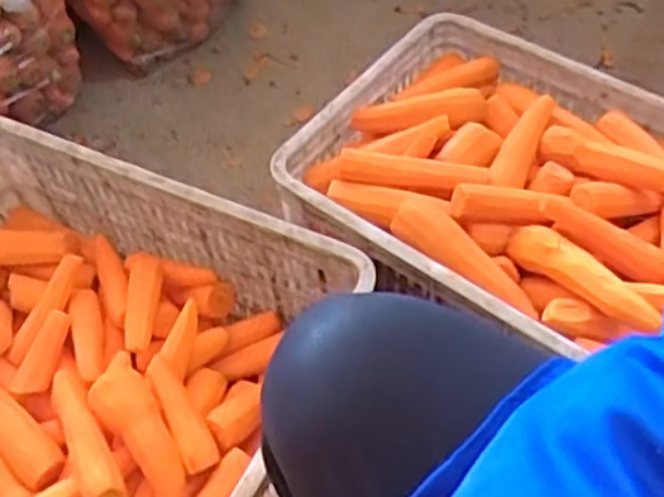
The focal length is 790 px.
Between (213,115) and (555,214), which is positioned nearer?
(555,214)

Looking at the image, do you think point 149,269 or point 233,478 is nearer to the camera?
point 233,478

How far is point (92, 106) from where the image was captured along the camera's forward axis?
135.0 centimetres

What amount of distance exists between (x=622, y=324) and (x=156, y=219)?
1.673 ft

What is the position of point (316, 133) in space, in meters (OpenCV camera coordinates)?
(-0.017, -0.130, 0.881)

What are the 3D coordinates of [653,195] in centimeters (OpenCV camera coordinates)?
(33.8, -5.5, 80.5)

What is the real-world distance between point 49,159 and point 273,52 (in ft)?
2.018

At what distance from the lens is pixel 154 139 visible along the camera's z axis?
1.289m

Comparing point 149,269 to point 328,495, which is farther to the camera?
point 149,269

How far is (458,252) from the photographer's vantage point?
2.436ft

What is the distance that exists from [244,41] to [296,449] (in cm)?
116.5

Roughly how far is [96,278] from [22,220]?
164 millimetres

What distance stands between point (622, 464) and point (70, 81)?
1.197 m

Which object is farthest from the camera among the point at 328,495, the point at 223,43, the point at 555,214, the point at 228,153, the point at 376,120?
the point at 223,43

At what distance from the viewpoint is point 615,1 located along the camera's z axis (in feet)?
4.814

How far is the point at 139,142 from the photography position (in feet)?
4.214

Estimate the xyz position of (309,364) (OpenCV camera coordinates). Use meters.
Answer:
(-0.012, 0.062, 0.429)

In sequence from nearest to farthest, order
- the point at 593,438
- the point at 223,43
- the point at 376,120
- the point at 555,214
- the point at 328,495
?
the point at 593,438 < the point at 328,495 < the point at 555,214 < the point at 376,120 < the point at 223,43

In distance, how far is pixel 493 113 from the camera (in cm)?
91.4

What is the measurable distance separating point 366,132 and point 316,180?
0.336 ft

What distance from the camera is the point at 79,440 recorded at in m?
0.758

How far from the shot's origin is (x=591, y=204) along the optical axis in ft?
2.557

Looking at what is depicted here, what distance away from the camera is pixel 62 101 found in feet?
4.319
